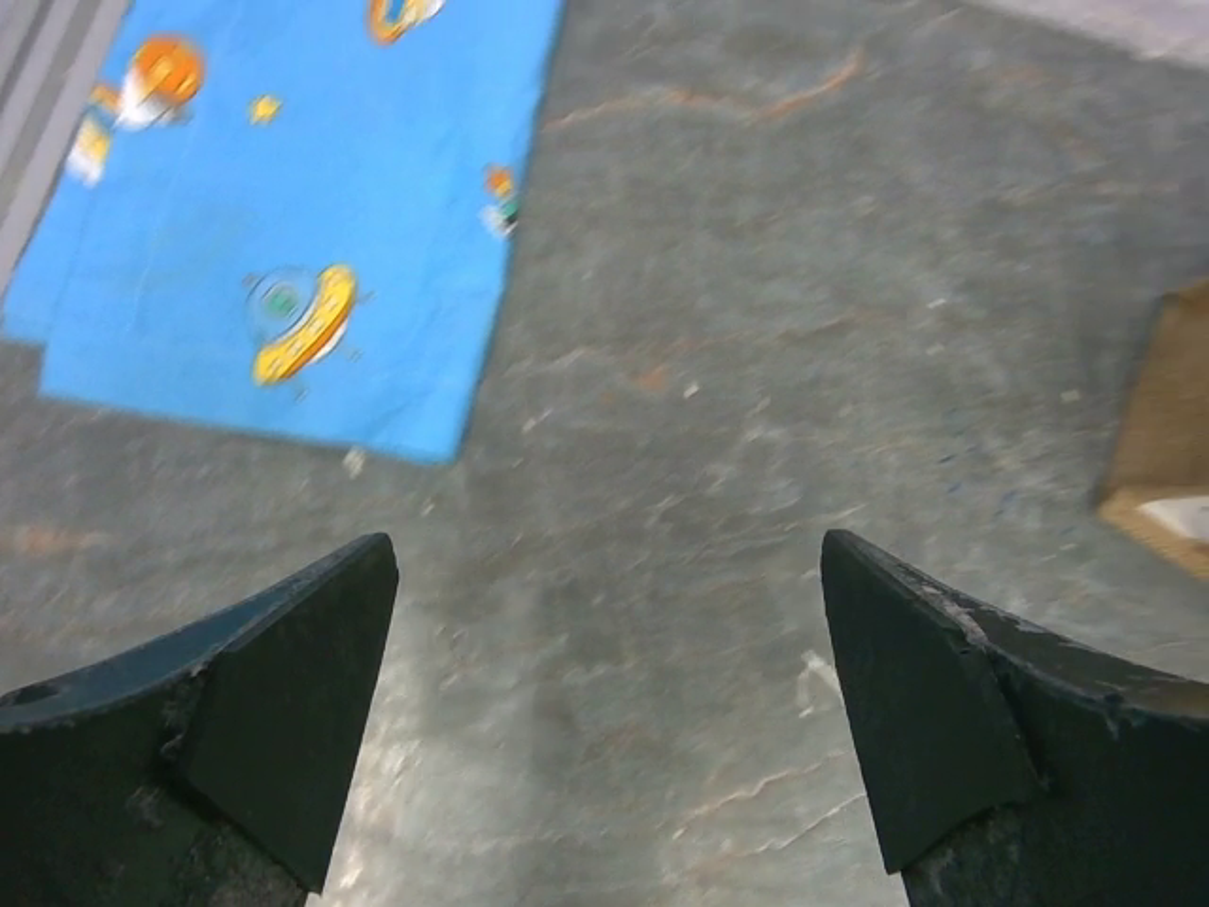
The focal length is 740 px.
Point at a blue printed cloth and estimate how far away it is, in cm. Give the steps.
Position in the image: (278, 254)
Edges: (72, 154), (507, 236)
Size in the image = sqrt((507 - 72)^2 + (236 - 154)^2) = 443 px
Real size: about 17.8 cm
Depth = focal length * real size / size in the image = 740 * 17.8 / 443 = 29.7 cm
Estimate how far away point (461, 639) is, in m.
0.284
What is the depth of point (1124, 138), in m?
0.400
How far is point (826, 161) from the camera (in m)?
0.364
